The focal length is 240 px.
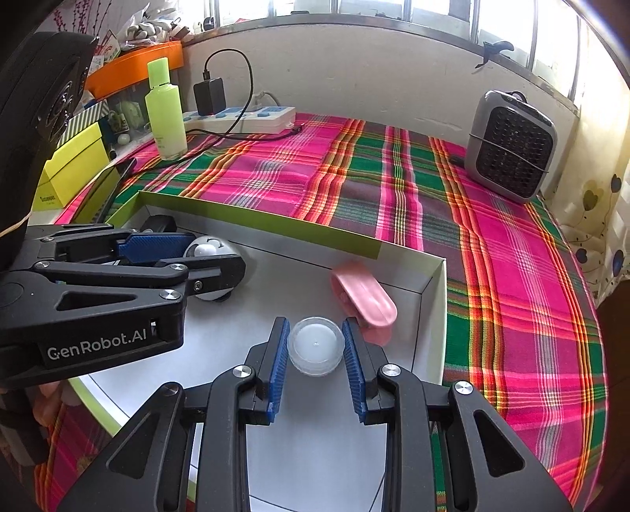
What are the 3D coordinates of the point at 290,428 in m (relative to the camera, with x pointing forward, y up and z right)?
(0.097, -0.079, -0.011)

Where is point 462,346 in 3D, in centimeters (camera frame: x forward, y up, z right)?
(12.3, -5.0, 9.1)

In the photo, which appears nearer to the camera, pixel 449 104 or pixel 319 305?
pixel 319 305

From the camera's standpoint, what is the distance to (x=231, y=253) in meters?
0.128

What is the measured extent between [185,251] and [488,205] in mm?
304

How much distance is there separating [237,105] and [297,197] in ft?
1.448

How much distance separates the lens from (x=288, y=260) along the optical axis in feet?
0.525

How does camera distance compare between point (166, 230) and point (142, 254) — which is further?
point (166, 230)

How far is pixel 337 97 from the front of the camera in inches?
16.31

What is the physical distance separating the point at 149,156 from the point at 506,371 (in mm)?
504

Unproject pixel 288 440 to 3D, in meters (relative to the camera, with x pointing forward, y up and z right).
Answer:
(0.093, -0.084, -0.012)

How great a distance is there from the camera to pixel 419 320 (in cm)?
13.2

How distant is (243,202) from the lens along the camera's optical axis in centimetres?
20.3

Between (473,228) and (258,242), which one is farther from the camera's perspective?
(473,228)

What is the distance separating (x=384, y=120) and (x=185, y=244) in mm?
459

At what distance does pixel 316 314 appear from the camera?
0.137 meters

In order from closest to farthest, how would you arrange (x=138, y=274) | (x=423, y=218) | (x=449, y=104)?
(x=138, y=274), (x=423, y=218), (x=449, y=104)

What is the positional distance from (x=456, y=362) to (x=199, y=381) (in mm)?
146

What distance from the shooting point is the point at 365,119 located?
0.434m

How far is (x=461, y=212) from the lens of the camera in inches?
8.11

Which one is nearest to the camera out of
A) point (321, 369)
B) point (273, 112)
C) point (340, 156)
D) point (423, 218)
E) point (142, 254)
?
point (321, 369)

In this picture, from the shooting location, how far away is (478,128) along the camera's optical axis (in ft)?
0.676

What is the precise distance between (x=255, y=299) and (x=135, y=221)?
139mm
